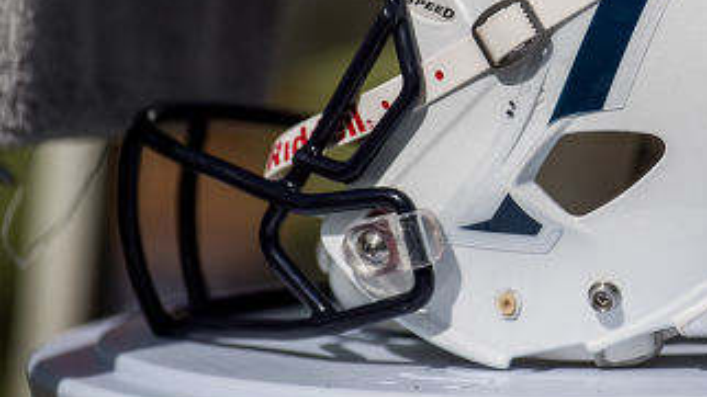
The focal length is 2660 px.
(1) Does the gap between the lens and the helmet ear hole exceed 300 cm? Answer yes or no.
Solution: no
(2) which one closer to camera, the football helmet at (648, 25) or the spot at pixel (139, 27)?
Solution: the football helmet at (648, 25)
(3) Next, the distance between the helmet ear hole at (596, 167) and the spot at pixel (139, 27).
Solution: 23.7 cm
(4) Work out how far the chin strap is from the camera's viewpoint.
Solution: 95.2 cm
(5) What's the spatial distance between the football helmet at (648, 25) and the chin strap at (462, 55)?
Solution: 6.9 cm
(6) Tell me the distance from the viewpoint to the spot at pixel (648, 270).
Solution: 95.2 cm
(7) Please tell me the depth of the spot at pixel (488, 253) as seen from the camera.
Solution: 96.0 cm
